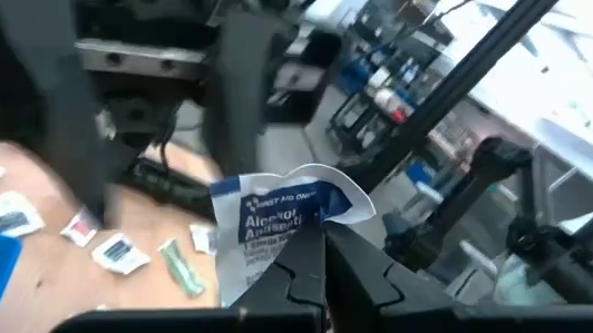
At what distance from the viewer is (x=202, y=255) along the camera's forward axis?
1.719 feet

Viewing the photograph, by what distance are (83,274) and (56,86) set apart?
358mm

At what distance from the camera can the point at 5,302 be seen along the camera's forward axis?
1.027ft

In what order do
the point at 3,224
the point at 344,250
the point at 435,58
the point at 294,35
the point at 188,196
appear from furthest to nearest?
the point at 435,58 > the point at 188,196 > the point at 3,224 > the point at 294,35 > the point at 344,250

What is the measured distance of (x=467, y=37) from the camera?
14.437ft

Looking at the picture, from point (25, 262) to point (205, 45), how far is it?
0.34 meters

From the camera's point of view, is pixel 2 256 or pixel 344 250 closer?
pixel 344 250

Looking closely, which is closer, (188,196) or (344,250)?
(344,250)

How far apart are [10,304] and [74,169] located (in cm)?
32.8

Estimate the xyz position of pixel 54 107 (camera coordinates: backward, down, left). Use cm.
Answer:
(-9.3, -1.6, 6.5)

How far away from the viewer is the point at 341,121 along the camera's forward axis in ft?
17.15

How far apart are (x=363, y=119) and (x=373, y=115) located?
14.7 centimetres

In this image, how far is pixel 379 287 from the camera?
0.211 ft

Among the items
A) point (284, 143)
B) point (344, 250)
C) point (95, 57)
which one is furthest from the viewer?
point (284, 143)

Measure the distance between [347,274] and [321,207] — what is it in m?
0.03

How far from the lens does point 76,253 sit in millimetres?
393

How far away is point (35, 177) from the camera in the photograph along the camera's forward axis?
429 millimetres

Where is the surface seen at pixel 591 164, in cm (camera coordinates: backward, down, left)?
(-415.8, -2.5, -333.6)

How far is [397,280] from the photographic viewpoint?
67mm

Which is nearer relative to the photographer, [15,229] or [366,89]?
[15,229]

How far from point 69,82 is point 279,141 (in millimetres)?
3489

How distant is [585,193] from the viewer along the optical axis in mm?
4081

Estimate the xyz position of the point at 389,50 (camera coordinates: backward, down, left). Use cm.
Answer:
(-460.4, -146.8, -117.5)
